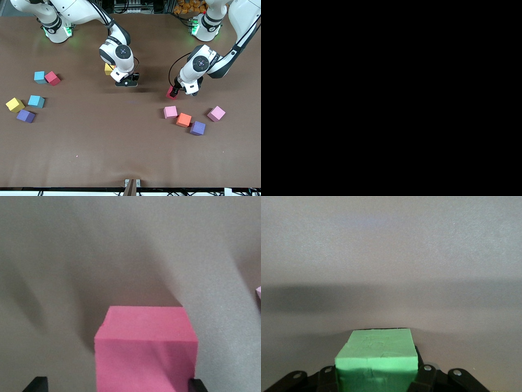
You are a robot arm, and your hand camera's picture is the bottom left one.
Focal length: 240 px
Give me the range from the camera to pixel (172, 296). 187 mm
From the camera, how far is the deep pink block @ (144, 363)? 139 mm
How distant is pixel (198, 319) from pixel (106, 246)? 92 mm
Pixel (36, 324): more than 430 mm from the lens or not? Nope
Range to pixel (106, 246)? 180 mm
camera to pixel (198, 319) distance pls 191 mm
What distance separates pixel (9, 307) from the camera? 198 mm
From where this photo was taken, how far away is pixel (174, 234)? 175 mm
